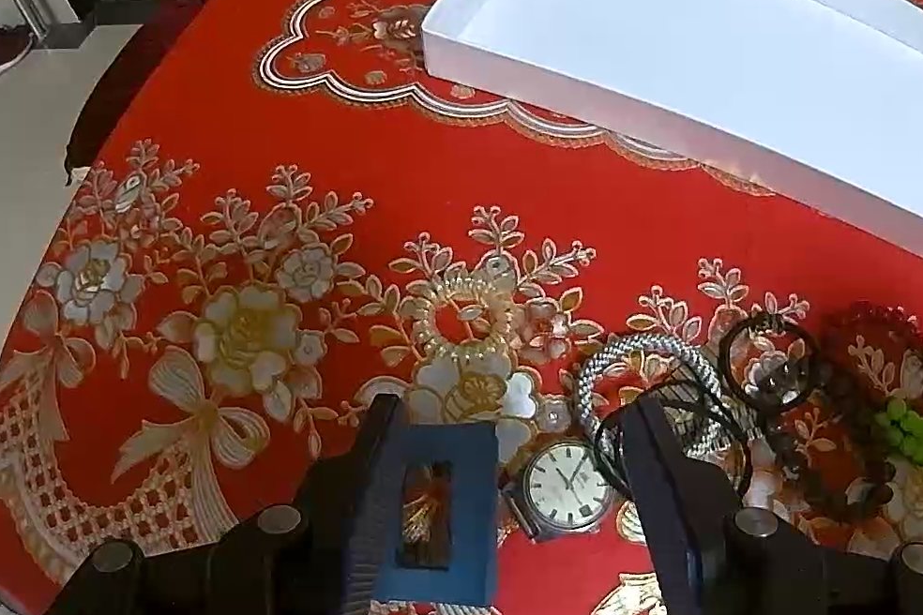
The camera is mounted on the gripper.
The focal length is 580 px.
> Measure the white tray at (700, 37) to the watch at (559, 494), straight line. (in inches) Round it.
about 11 in
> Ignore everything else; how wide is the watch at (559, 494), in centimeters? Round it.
about 3 cm
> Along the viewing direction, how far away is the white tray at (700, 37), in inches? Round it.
about 12 in
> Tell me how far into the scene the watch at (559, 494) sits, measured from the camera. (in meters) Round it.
about 0.20 m
